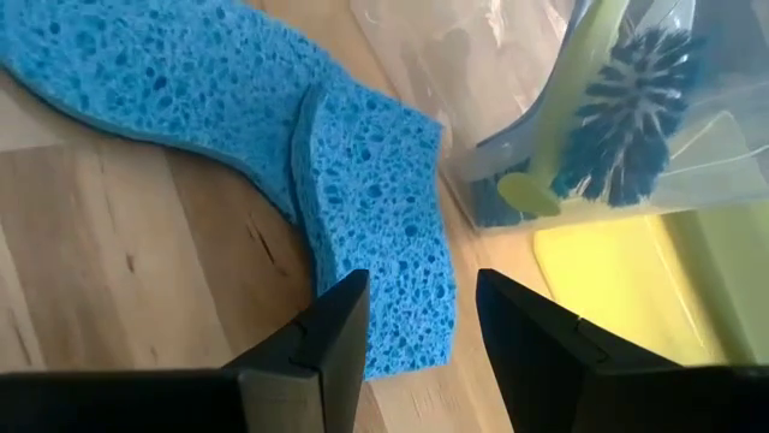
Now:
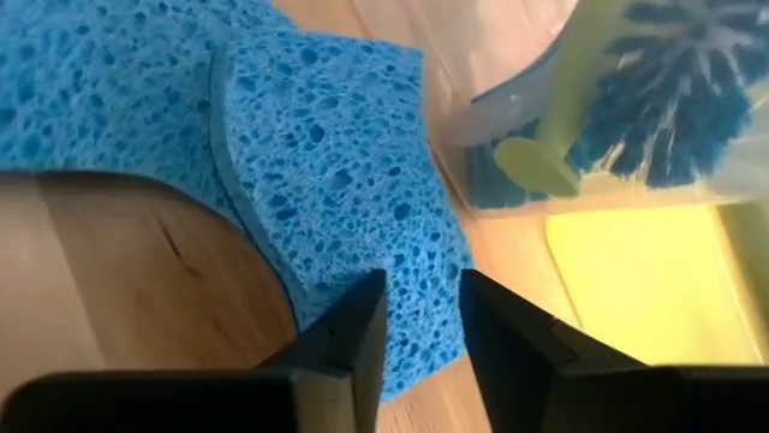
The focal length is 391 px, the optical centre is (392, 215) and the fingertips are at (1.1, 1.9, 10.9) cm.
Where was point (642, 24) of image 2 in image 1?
[596, 97]
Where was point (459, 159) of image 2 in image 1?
[468, 189]
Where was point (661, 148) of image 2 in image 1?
[616, 179]
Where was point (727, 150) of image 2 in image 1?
[657, 181]
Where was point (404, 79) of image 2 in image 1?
[427, 140]
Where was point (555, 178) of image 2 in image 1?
[543, 202]
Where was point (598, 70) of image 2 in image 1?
[570, 127]
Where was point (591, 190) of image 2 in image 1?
[569, 210]
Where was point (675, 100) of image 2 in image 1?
[623, 146]
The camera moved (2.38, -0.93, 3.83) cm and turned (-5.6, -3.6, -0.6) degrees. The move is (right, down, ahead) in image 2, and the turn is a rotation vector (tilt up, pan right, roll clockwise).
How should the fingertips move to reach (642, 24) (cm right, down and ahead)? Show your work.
Match in image 1: (596, 97)
Lens distortion: small
Corrected for the turn = (596, 97) rotated by (5.6, 3.6, 0.6) degrees = (638, 51)
Disparity in y = 51 - 24 = 27 px
Pixels from centre = 51 - 215 = -164 px
Depth = (focal length * move down - pixels from centre * move ahead) / disparity = (391 * (-0.93) - (-164) * 3.83) / 27 = (-363.63 - (-628.12)) / 27 = 264.49 / 27 = 9.8 cm
Right of the camera = (x - centre x) * depth / focal length = (642 - 392) * 9.8 / 391 = 6.3 cm
Down from the camera = (y - centre y) * depth / focal length = (24 - 215) * 9.8 / 391 = -4.8 cm
From the fingertips = (right, down, depth) - fingertips = (6.3, -4.8, 9.8) - (1.1, 1.9, 10.9) = (5.2, -6.7, -1.1) cm
If I closed now, would that point be between the fingertips? no
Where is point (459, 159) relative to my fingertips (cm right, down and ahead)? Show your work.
Match in image 1: (468, 189)
Lens distortion: small
Corrected for the turn = (468, 189) rotated by (5.6, 3.6, 0.6) degrees = (495, 151)
Disparity in x = 495 - 459 = 36 px
Pixels from centre = 495 - 392 = 103 px
Depth = (focal length * move right - pixels from centre * move ahead) / disparity = (391 * 2.38 - 103 * 3.83) / 36 = (930.58 - 394.49) / 36 = 536.09 / 36 = 14.9 cm
Right of the camera = (x - centre x) * depth / focal length = (459 - 392) * 14.9 / 391 = 2.6 cm
Down from the camera = (y - centre y) * depth / focal length = (159 - 215) * 14.9 / 391 = -2.1 cm
From the fingertips = (right, down, depth) - fingertips = (2.6, -2.1, 14.9) - (1.1, 1.9, 10.9) = (1.5, -4.0, 4.0) cm
If I closed now, would that point be between the fingertips? no
